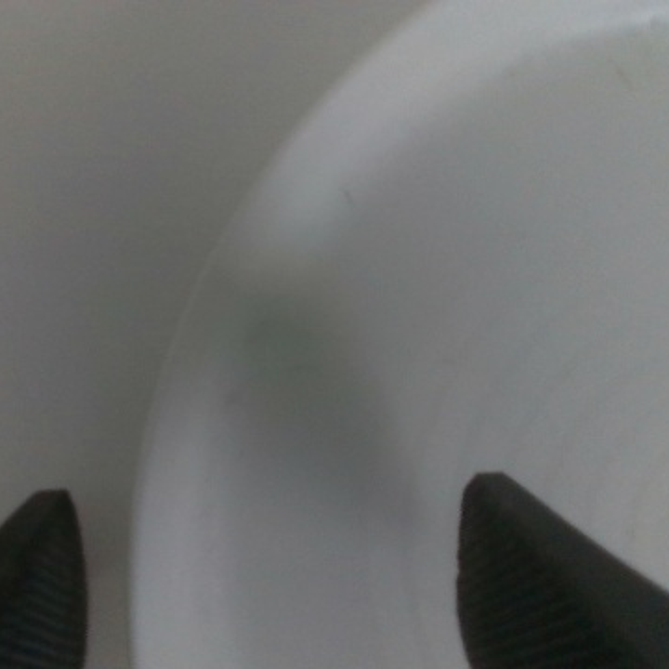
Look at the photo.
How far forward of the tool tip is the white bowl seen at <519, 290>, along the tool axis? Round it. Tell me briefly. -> The white bowl seen at <519, 290>: 1 inch.
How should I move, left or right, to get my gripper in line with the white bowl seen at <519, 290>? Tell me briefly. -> Right, no doubt.
